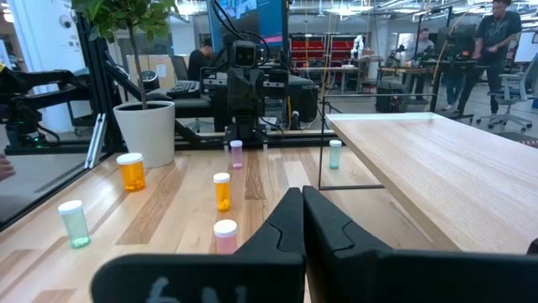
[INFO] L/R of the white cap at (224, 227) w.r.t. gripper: Left.
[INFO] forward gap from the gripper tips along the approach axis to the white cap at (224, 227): 6 in.
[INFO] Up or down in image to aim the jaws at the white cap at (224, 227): Down.
